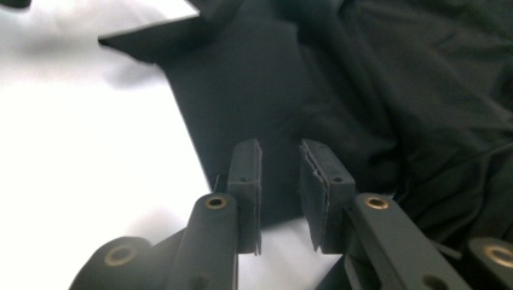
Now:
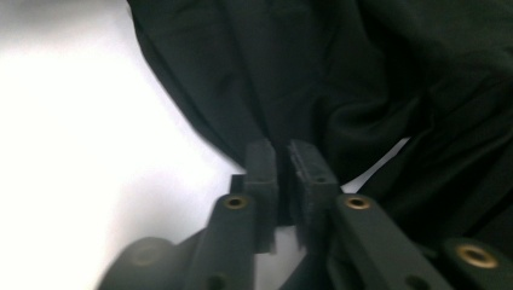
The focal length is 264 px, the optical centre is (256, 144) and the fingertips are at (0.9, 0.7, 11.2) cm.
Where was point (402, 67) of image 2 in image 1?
[383, 132]
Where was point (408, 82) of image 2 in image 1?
[388, 148]
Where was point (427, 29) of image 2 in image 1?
[405, 101]
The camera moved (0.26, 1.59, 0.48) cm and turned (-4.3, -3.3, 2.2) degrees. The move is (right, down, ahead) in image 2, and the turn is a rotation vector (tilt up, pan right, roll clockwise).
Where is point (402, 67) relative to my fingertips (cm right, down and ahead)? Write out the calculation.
Match in image 1: (383, 132)
Lens distortion: small
Without the rotation = (383, 132) rotated by (4.3, 3.3, -2.2) degrees = (402, 106)
Shift in y = 106 - 67 = 39 px
Pixels from centre = 106 - 144 = -38 px
Depth = (focal length · move down - pixels from centre · move ahead) / shift = (264 · 1.59 - (-38) · 0.48) / 39 = (419.76 - (-18.24)) / 39 = 438 / 39 = 11.2 cm
Right of the camera = (x - centre x) · depth / focal length = (402 - 256) · 11.2 / 264 = 6.2 cm
Down from the camera = (y - centre y) · depth / focal length = (67 - 144) · 11.2 / 264 = -3.3 cm
Offset = (right, down, depth) - fingertips = (6.2, -3.3, 11.2) - (0.9, 0.7, 11.2) = (5.3, -4.0, 0.0) cm
Is that point where the fingertips would close? no
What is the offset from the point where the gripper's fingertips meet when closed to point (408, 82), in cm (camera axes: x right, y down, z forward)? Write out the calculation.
Match in image 1: (388, 148)
Lens distortion: small
Without the rotation = (388, 148) rotated by (4.3, 3.3, -2.2) degrees = (408, 122)
Shift in y = 122 - 82 = 40 px
Pixels from centre = 122 - 144 = -22 px
Depth = (focal length · move down - pixels from centre · move ahead) / shift = (264 · 1.59 - (-22) · 0.48) / 40 = (419.76 - (-10.56)) / 40 = 430.32 / 40 = 10.8 cm
Right of the camera = (x - centre x) · depth / focal length = (408 - 256) · 10.8 / 264 = 6.2 cm
Down from the camera = (y - centre y) · depth / focal length = (82 - 144) · 10.8 / 264 = -2.5 cm
Offset = (right, down, depth) - fingertips = (6.2, -2.5, 10.8) - (0.9, 0.7, 11.2) = (5.3, -3.2, -0.4) cm
Is that point where the fingertips would close? no
